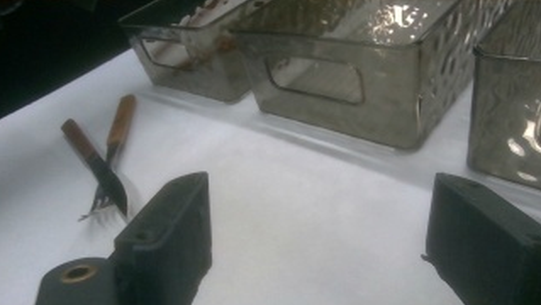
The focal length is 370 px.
Query: Would you say the surface at (384,82) lies more than 50 cm from where the camera is?
Result: nope
Query: How far is the surface at (521,90) from the surface at (155,207)? (Unit: cm)
Result: 17 cm
Query: Estimate the distance between the camera and the surface at (155,207). (Unit: cm)
Result: 8 cm
